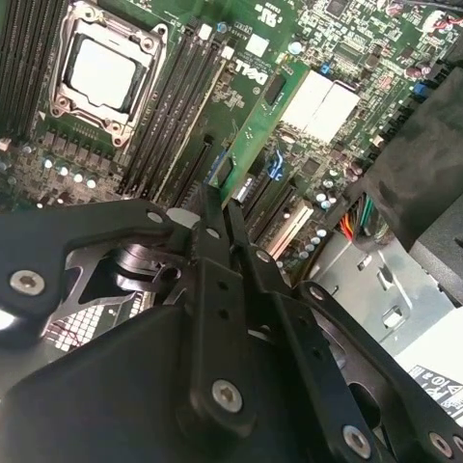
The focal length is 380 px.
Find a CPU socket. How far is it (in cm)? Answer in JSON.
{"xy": [109, 63], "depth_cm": 28.7}
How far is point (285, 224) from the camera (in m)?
0.343
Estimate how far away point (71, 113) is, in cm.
31.2
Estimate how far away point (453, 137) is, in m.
0.222
